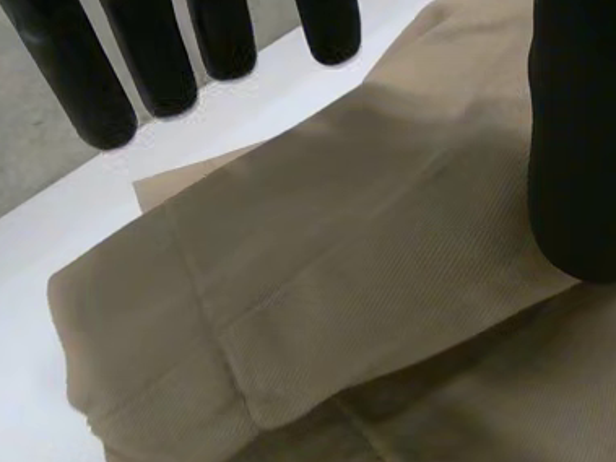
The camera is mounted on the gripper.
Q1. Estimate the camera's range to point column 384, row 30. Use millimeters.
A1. 560 millimeters

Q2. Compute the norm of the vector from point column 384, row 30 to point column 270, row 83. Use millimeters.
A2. 112 millimeters

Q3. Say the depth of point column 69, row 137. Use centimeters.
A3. 55.3 centimeters

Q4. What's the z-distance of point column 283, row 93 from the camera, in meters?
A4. 0.541 meters

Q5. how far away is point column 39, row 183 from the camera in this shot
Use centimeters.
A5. 55.0 centimeters

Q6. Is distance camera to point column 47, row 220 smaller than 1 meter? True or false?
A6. True

